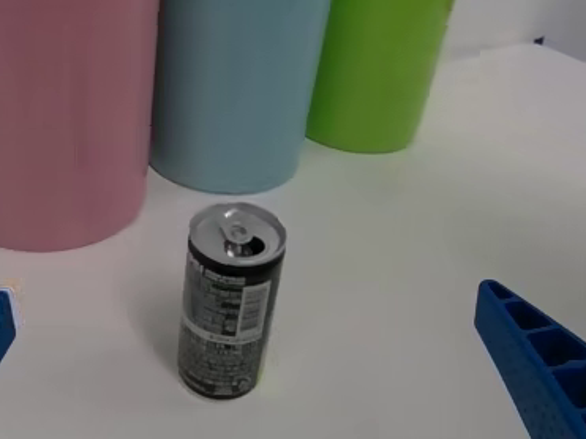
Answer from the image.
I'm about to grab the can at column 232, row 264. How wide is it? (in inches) ~1.9in
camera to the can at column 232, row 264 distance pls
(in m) ~0.310m
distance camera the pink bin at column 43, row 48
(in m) ~0.381m
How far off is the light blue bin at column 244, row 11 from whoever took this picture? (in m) ~0.465m
